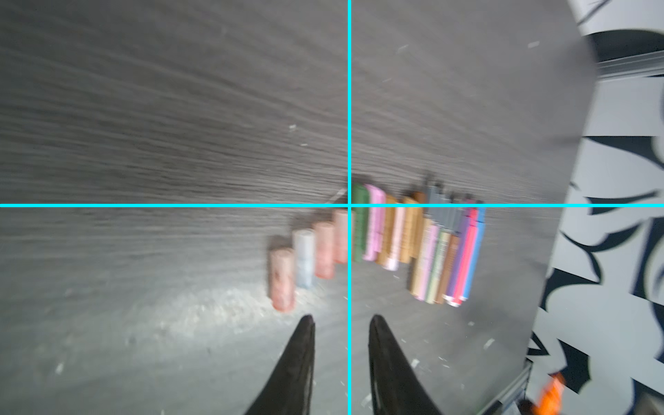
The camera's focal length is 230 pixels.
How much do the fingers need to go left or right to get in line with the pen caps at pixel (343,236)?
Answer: 0.4 centimeters to the right
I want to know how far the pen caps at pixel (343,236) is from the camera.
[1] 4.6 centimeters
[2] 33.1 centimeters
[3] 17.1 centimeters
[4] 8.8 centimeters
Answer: 3
